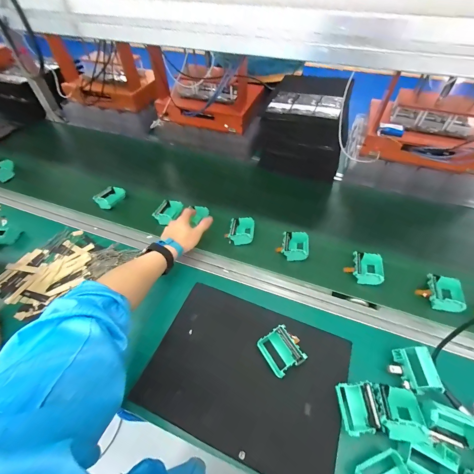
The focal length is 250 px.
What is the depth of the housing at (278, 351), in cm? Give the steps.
Endpoints: (273, 328), (300, 364)
True span ≈ 8.4 cm
Span in pixels = sqrt((300 - 273)^2 + (364 - 328)^2) = 45 px
Distance from the camera = focal length * true span / span in pixels = 250 * 8.4 / 45 = 46.7 cm
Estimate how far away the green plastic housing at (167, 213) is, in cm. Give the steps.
Endpoints: (180, 201), (159, 224)
True span ≈ 8.8 cm
Span in pixels = sqrt((180 - 159)^2 + (224 - 201)^2) = 31 px
Distance from the camera = focal length * true span / span in pixels = 250 * 8.8 / 31 = 71.0 cm
